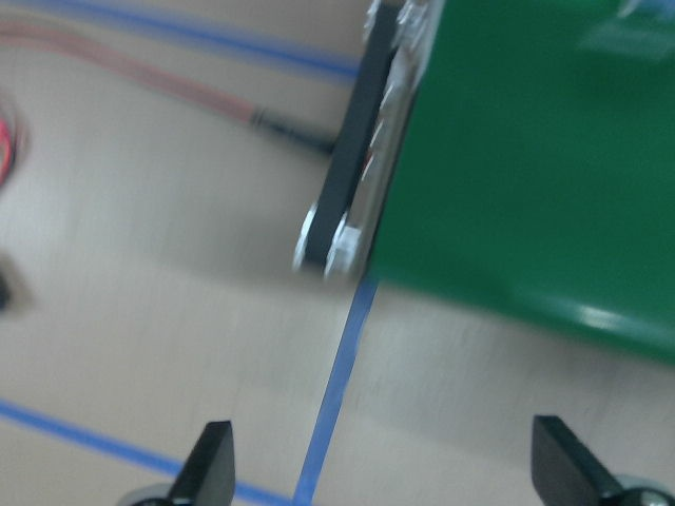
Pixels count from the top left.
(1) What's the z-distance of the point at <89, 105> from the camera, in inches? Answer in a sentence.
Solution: The camera sees the point at <89, 105> at a depth of 10.6 in.
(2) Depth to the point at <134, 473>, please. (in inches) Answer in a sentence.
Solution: The point at <134, 473> is at a depth of 11.1 in.
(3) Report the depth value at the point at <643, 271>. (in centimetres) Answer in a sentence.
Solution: Relative to the camera, the point at <643, 271> sits at a depth of 17.3 cm.
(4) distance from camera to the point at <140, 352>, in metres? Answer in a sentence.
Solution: The distance between the lens and the point at <140, 352> is 0.276 m.
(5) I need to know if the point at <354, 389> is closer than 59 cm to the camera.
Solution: Yes
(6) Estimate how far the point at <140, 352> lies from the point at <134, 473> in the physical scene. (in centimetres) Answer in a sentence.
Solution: The distance separating the point at <134, 473> and the point at <140, 352> is roughly 7.2 cm.
